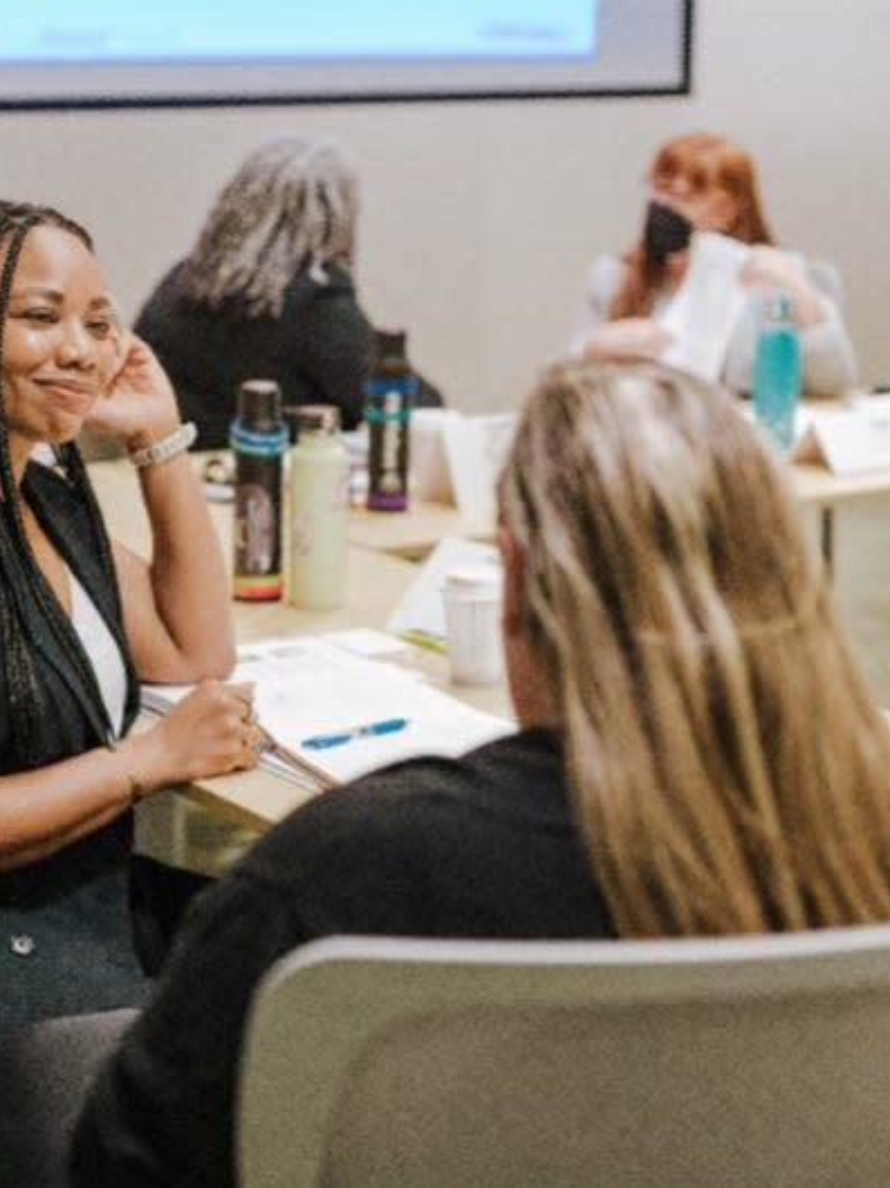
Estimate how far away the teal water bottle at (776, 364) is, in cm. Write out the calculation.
Edge pixels: (784, 295), (772, 445)
Physical size across the view: about 23.5 cm
Size in pixels = sqrt((784 - 772)^2 + (445 - 295)^2) = 150 px
Focal length: about 2230 px
Depth = focal length * physical size / size in pixels = 2230 * 23.5 / 150 = 349.4 cm
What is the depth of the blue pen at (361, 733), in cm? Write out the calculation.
Edge pixels: (303, 746), (408, 721)
Physical size across the view: about 10.1 cm
Size in pixels = sqrt((408 - 303)^2 + (746 - 721)^2) = 108 px
Depth = focal length * physical size / size in pixels = 2230 * 10.1 / 108 = 208.5 cm
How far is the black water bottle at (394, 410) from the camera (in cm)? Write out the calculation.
Edge pixels: (395, 330), (383, 513)
Physical size across the view: about 25.7 cm
Size in pixels = sqrt((395 - 383)^2 + (513 - 330)^2) = 183 px
Depth = focal length * physical size / size in pixels = 2230 * 25.7 / 183 = 313.2 cm
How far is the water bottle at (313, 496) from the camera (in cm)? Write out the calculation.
Edge pixels: (317, 405), (317, 611)
Physical size across the view: about 23.7 cm
Size in pixels = 611 - 405 = 206 px
Depth = focal length * physical size / size in pixels = 2230 * 23.7 / 206 = 256.6 cm
